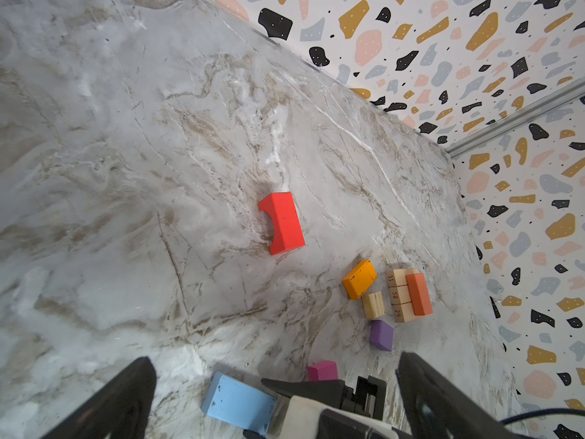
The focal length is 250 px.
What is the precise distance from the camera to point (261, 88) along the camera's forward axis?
0.355m

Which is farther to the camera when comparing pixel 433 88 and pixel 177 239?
pixel 433 88

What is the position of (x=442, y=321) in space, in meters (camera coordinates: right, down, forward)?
(0.282, 0.180, 0.477)

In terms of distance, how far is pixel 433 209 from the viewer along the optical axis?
0.596m

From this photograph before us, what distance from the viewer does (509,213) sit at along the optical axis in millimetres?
710

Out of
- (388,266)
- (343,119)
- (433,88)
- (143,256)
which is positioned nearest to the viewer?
(143,256)

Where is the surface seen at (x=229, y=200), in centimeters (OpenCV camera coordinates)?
(-7.1, -1.9, 27.2)

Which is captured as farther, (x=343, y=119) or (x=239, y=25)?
(x=343, y=119)

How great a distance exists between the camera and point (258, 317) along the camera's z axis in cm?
25.2

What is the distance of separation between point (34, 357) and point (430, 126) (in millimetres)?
846

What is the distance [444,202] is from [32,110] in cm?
74.7

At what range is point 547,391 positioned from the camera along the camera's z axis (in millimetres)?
623

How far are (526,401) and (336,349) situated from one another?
699 mm

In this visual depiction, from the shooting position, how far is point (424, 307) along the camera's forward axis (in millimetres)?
393

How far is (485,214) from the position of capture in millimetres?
750

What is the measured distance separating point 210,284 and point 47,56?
22.9 centimetres

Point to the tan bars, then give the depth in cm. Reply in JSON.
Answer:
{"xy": [397, 295], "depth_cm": 39.1}

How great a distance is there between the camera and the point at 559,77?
24.01 inches
